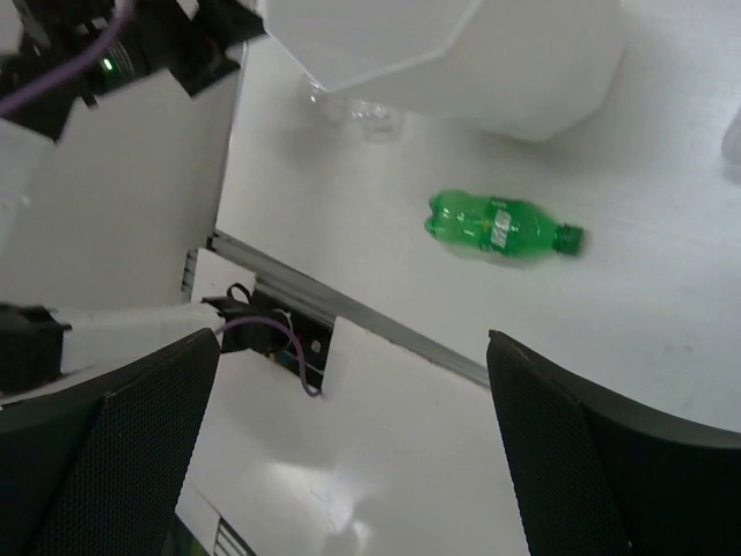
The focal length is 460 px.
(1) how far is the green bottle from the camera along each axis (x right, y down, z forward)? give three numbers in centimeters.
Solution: (14.3, -5.6, 45.4)
